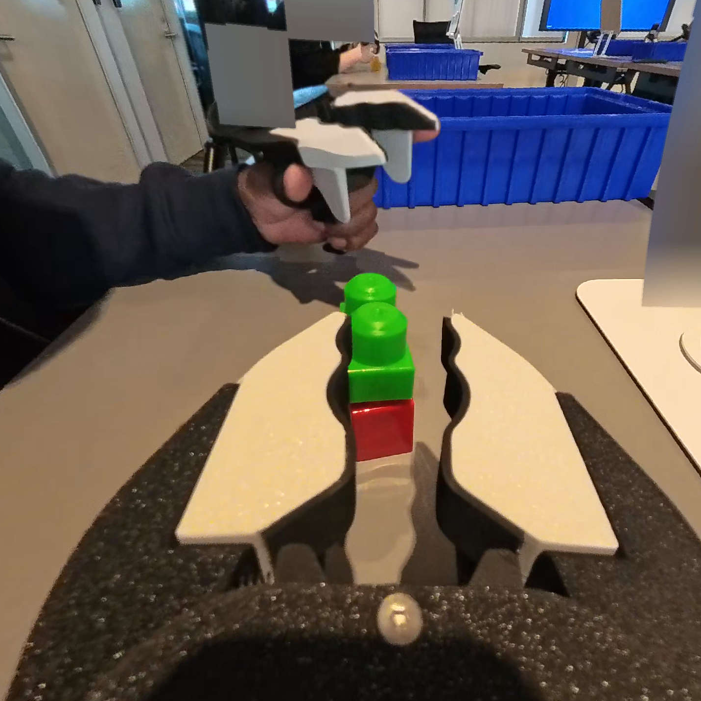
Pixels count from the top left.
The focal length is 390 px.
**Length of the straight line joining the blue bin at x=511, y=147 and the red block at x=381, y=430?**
41.4 cm

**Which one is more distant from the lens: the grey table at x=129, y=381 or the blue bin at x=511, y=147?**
The blue bin

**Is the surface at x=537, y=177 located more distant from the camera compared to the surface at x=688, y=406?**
Yep

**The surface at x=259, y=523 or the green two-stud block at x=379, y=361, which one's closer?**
The surface at x=259, y=523

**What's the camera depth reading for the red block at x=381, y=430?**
19.7 cm

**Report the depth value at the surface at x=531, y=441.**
7.8 cm

